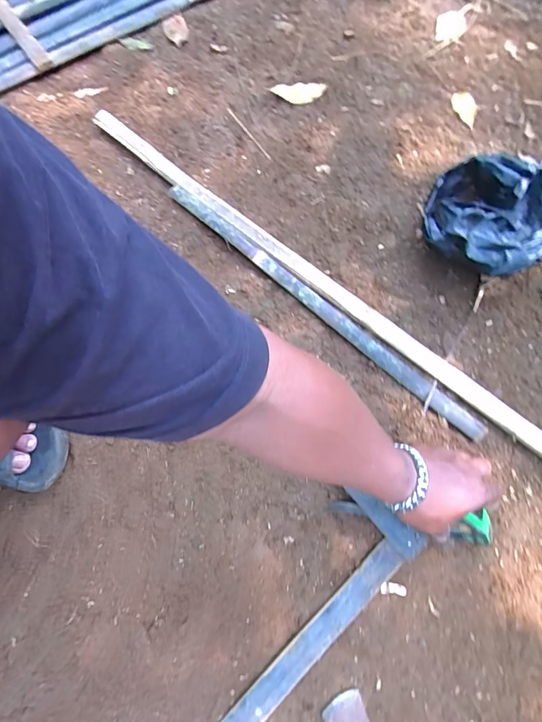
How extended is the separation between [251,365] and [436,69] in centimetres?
81.0

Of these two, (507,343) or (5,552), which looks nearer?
(5,552)

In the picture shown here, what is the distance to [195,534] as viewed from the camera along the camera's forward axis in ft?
1.53

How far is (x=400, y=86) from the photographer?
27.55 inches

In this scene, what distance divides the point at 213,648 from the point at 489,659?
32.5 cm

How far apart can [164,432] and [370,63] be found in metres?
0.83

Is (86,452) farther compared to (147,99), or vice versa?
(147,99)

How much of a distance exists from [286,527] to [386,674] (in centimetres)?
19.5

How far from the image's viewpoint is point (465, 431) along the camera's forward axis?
497 mm

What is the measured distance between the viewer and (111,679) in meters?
0.43

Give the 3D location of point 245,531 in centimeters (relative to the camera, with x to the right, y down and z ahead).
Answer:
(-3.2, 21.6, 46.8)

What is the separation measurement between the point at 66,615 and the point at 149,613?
0.10 metres

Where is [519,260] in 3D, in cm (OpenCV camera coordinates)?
(33.8, -13.7, 50.4)

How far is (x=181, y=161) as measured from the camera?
0.64 meters

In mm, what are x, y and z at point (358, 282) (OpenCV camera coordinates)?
(134, -121, 568)

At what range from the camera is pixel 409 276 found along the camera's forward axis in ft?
1.88

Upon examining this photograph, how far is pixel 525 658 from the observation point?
43.5 centimetres

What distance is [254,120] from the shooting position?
0.66 metres

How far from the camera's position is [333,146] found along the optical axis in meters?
0.66

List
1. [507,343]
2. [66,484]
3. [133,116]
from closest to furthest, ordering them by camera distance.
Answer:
[66,484], [507,343], [133,116]

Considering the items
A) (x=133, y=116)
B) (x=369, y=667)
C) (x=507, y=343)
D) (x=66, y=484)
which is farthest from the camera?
(x=133, y=116)

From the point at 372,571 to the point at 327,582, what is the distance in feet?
0.18

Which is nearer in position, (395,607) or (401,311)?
(395,607)
